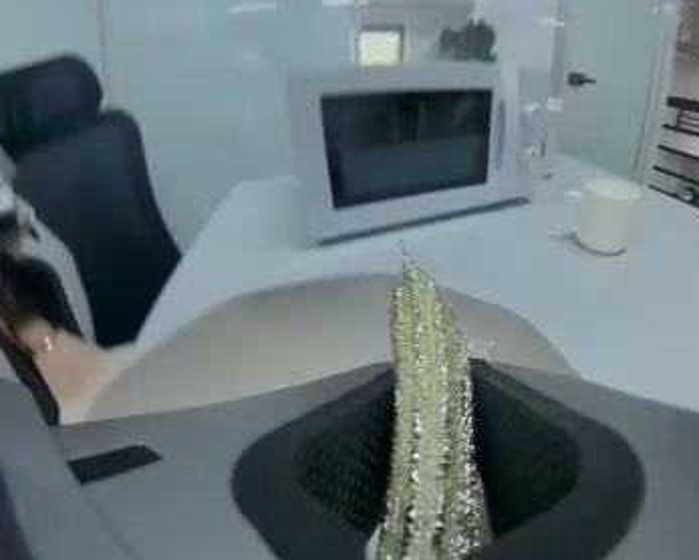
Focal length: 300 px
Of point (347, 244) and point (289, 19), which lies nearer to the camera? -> point (347, 244)
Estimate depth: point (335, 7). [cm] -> 92.3 centimeters
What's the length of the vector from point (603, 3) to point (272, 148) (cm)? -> 192.0 centimeters
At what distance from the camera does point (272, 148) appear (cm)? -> 124.4 centimeters
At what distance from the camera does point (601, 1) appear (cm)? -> 80.9 centimeters
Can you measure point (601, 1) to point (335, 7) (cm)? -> 145.9 centimeters
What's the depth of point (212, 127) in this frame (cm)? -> 117.8 centimeters
